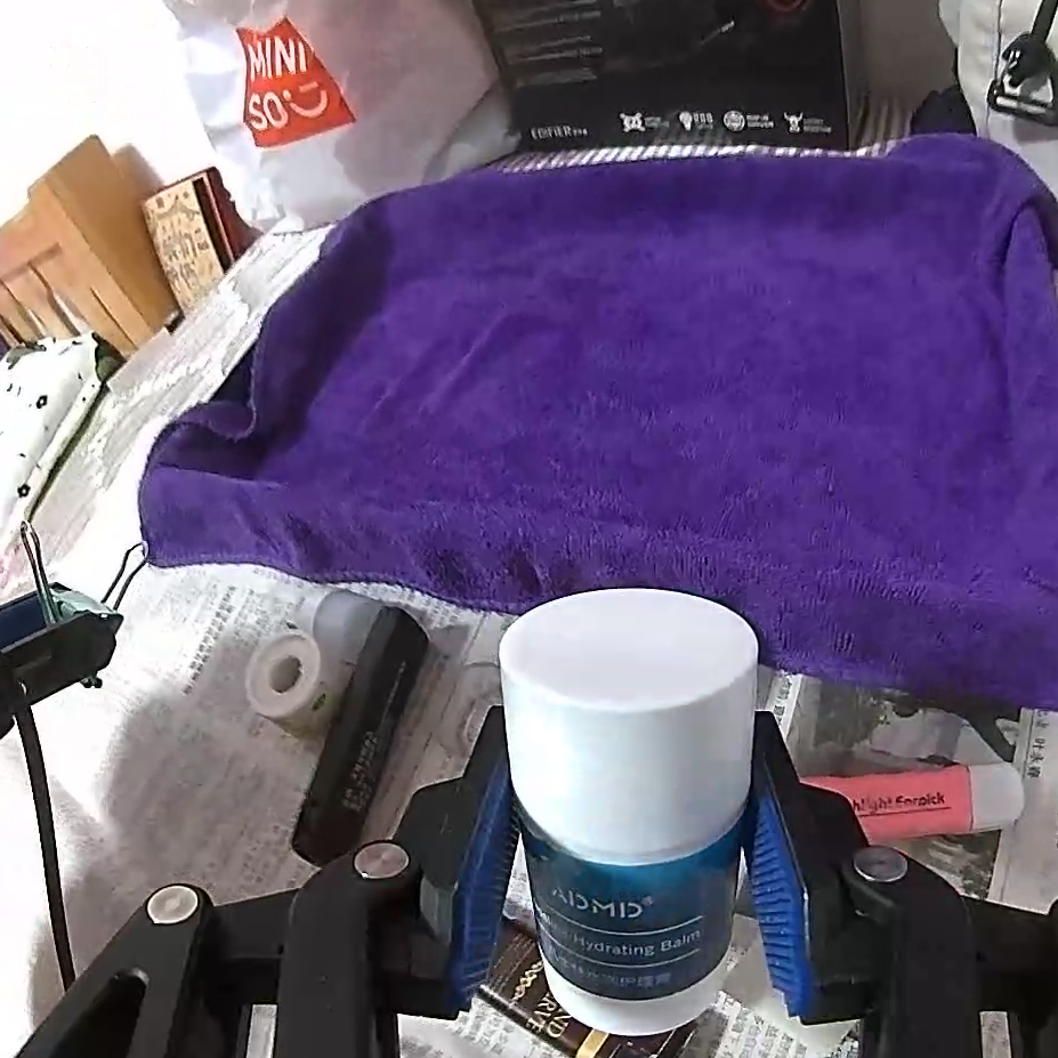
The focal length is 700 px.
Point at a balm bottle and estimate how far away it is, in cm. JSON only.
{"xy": [627, 688], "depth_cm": 8.1}
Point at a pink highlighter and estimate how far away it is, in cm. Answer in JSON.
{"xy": [969, 797], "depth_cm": 14.3}
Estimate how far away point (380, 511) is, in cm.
19.9
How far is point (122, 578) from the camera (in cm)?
27.4
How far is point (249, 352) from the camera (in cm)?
28.7
